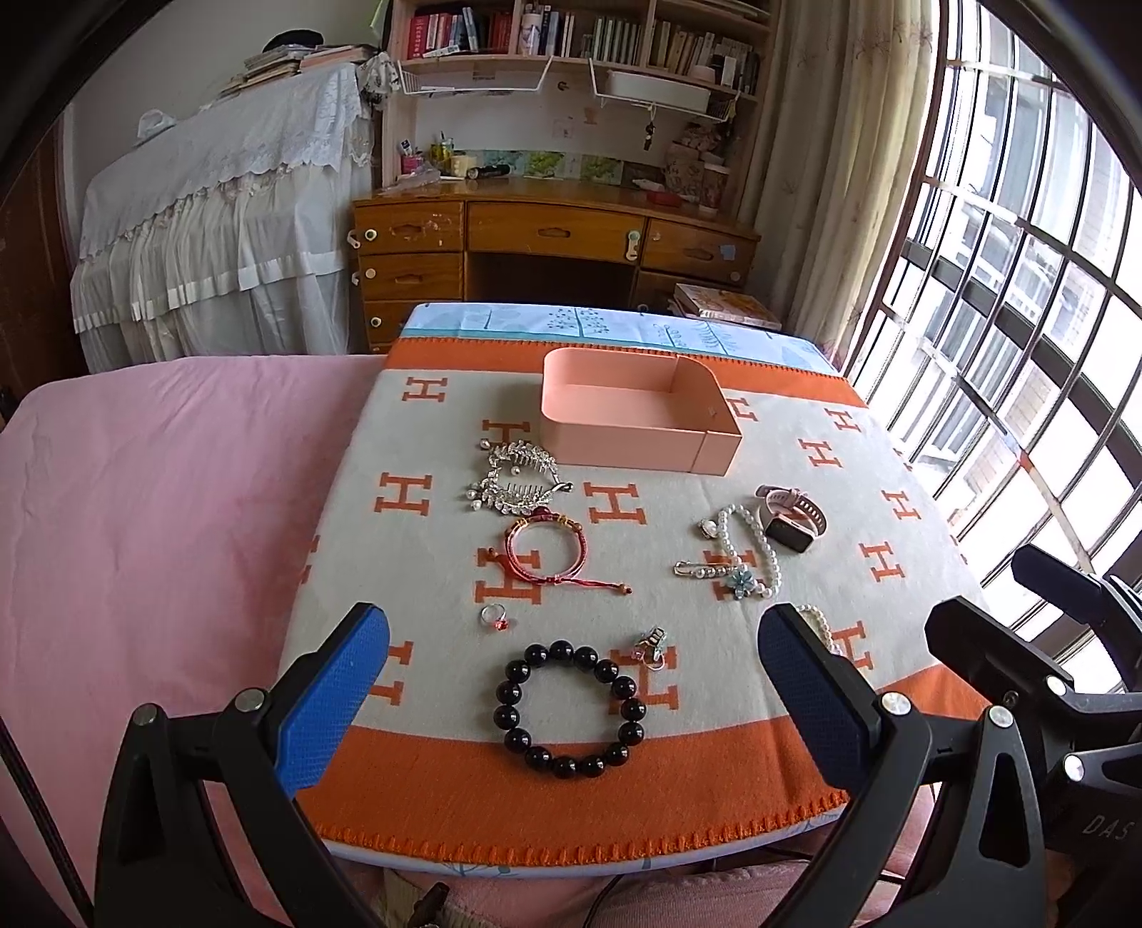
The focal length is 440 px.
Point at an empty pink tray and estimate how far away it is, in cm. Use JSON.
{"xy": [704, 450], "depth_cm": 37.7}
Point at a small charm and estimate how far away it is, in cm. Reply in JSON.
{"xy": [652, 643], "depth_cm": 27.2}
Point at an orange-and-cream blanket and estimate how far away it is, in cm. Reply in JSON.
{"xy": [893, 500], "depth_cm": 40.4}
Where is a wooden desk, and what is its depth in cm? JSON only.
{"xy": [557, 236], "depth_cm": 108.4}
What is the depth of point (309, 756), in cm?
6.2
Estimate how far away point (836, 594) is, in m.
0.315
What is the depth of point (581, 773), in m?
0.214
